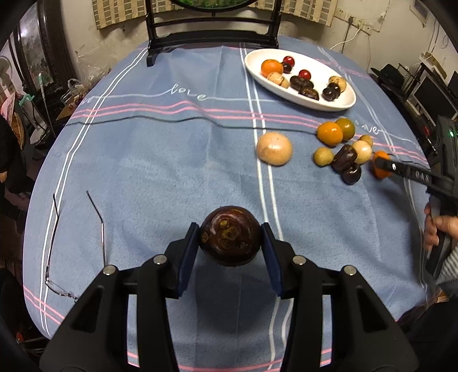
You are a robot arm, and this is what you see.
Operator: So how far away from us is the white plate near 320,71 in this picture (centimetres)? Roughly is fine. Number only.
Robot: 35
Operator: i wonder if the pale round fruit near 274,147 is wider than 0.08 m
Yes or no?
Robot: No
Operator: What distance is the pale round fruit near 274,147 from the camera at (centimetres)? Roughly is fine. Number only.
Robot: 20
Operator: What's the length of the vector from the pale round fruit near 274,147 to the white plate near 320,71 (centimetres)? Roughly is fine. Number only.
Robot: 34
